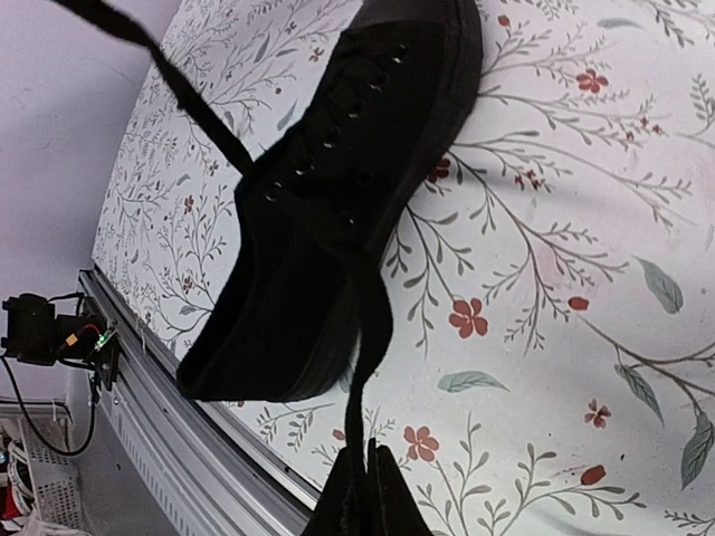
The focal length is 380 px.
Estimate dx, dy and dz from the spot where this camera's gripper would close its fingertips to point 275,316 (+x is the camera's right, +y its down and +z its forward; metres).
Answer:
(-0.036, -0.031, 0.061)

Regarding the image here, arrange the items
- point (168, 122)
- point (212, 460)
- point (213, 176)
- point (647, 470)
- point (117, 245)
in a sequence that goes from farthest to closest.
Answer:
point (117, 245), point (168, 122), point (213, 176), point (212, 460), point (647, 470)

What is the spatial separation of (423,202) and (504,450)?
0.120 meters

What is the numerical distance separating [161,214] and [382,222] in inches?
11.64

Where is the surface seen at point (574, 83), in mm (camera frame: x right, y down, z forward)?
(99, -83, 141)

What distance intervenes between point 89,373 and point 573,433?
636 millimetres

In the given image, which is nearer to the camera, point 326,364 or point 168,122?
point 326,364

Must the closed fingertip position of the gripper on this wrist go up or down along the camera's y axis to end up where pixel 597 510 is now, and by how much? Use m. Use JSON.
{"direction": "down", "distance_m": 0.046}

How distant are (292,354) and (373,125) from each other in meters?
0.105

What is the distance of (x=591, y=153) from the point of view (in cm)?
13.5

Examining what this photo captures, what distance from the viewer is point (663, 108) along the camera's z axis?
116mm

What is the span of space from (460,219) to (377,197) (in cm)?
4.0

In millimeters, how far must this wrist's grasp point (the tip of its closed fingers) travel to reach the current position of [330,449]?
112

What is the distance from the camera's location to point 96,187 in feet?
1.923

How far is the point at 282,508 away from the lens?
0.681ft

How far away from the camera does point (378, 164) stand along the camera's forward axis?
0.157 metres

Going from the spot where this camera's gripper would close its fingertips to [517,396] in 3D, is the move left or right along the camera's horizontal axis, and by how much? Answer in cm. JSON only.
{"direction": "right", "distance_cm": 6.4}

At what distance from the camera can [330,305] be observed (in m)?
0.167

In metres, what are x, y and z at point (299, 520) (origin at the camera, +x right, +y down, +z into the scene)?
(-0.037, 0.158, 0.198)

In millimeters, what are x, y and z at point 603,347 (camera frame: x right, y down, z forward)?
(94, 32, 123)

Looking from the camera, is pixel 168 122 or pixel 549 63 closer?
pixel 549 63

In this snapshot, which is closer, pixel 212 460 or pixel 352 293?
pixel 352 293

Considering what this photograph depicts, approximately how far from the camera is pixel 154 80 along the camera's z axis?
1.615ft

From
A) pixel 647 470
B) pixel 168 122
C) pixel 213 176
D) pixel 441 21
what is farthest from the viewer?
pixel 168 122

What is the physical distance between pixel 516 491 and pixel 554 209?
12.1cm

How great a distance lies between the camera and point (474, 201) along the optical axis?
0.545 feet

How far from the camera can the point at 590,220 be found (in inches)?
5.26
